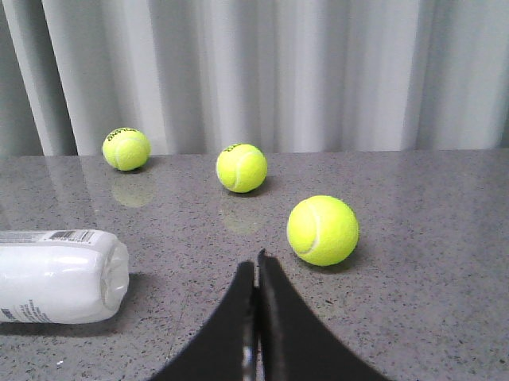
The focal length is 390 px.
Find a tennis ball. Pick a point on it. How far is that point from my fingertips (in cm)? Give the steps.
Where the fingertips would meet: pixel (262, 288), depth: about 11.7 cm
Tennis ball: pixel (322, 228), depth: about 35.2 cm
Forward = object depth - fingertip depth = 35.2 - 11.7 = 23.5 cm
Right of the fingertips: about 6.0 cm
Down from the fingertips: about 1.0 cm
Straight-line distance = sqrt(forward^2 + right^2 + down^2) = sqrt(23.5^2 + 6.0^2 + 1.0^2) = 24.3 cm
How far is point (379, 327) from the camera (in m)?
0.31
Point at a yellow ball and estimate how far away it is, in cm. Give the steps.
Pixel: (241, 164)
Opposite edges: (216, 168), (266, 168)
Apparent size = 266 - 216 = 50 px
Actual size: about 6.7 cm
Distance = focal length * actual size / apparent size = 390 * 6.7 / 50 = 52.3 cm
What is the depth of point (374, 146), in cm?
68.4
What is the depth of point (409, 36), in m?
0.59
